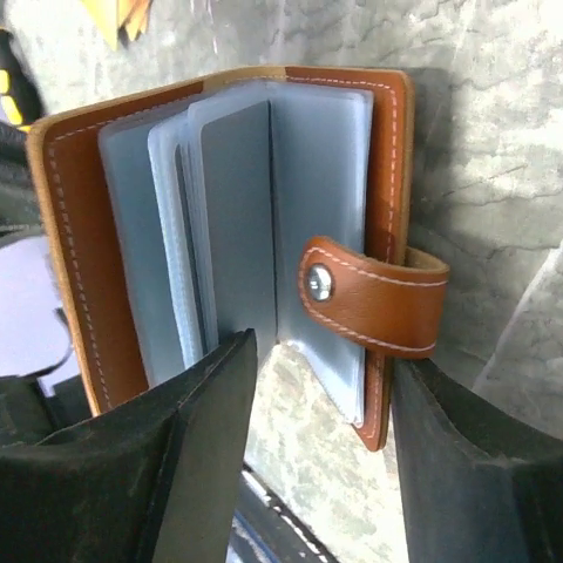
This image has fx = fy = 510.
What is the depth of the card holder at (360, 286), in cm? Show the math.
Physical size ≈ 8.1 cm
Edge pixels: (66, 306), (405, 240)
Size in the image = √((405 - 66)² + (306 - 240)²) = 345 px
Depth = focal length · physical size / size in the image = 510 · 8.1 / 345 = 12.0 cm
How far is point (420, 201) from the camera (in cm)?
13.2
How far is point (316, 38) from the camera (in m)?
0.141
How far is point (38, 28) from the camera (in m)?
0.353
